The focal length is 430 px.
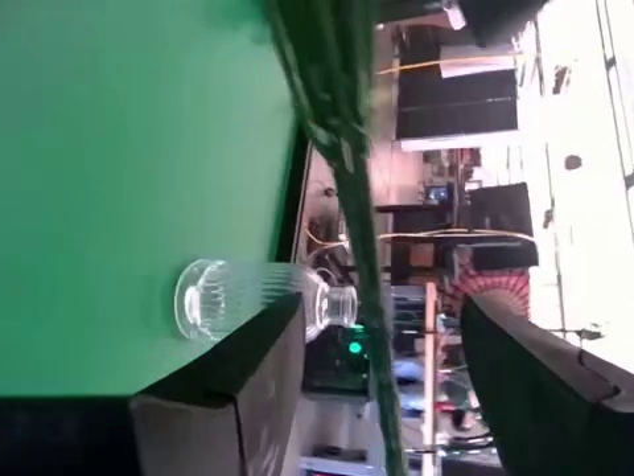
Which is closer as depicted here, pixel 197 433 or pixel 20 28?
pixel 197 433

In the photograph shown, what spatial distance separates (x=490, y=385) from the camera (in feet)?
0.275

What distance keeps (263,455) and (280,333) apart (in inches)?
0.81

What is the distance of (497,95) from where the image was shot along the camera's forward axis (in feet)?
12.334

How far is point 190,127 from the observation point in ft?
1.107

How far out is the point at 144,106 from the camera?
0.948 feet

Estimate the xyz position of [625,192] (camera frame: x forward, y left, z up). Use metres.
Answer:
(3.239, -2.467, 0.365)

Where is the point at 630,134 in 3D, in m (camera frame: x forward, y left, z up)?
(3.288, -2.551, 0.844)

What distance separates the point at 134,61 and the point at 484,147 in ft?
12.818

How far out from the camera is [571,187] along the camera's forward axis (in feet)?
11.551

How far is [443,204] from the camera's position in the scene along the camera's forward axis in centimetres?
310.9

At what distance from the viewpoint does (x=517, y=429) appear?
0.074 meters

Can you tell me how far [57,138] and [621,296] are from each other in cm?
384.8

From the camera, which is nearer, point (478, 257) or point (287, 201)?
point (287, 201)

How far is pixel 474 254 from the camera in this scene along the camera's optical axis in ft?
8.928

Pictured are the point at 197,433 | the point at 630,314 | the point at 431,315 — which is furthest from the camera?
the point at 630,314

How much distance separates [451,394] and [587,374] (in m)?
2.983

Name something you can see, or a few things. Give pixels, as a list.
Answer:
- stems [358,226]
